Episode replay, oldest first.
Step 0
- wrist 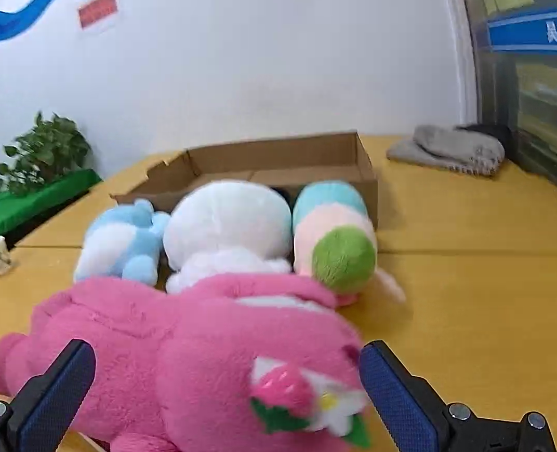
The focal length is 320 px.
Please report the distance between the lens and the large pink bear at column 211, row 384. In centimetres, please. 13.6
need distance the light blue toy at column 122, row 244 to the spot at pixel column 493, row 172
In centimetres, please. 79.5
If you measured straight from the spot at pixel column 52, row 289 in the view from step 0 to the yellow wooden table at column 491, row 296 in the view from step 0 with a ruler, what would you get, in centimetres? 63.8
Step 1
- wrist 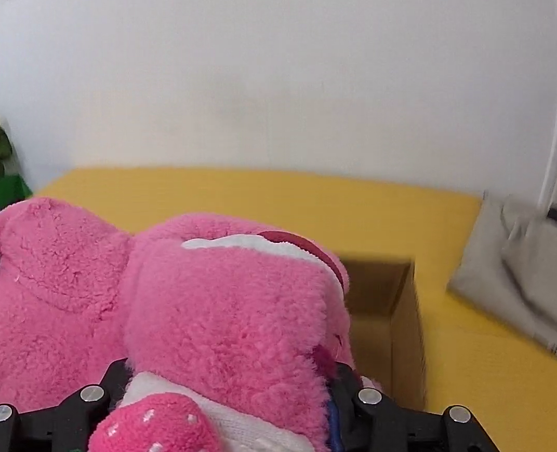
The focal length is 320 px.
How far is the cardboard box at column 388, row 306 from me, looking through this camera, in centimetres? 33.2
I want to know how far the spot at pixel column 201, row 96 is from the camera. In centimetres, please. 65.1
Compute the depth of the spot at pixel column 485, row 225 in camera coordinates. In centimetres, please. 45.1
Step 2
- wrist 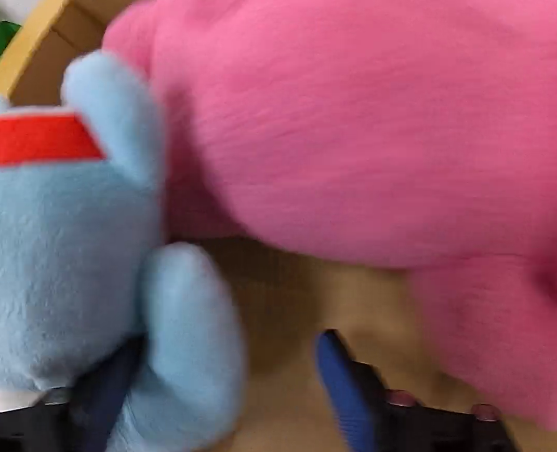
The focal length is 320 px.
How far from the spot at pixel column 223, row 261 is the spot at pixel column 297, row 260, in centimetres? 4.2
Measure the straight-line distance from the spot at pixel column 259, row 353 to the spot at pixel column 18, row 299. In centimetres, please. 12.0
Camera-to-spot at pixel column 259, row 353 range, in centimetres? 15.6
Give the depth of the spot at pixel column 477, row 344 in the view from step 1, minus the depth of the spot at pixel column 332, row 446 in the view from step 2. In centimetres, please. 17.5
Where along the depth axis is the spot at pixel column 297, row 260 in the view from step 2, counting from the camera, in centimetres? 16.5
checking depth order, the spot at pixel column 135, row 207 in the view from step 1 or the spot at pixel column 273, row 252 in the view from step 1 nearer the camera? spot at pixel column 273, row 252 in the view from step 1
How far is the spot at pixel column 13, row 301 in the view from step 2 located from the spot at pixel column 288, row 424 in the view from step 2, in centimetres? 13.6
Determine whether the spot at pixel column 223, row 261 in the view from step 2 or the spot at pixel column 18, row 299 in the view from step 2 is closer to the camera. spot at pixel column 18, row 299 in the view from step 2
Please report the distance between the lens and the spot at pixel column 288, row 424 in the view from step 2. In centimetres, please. 14.0
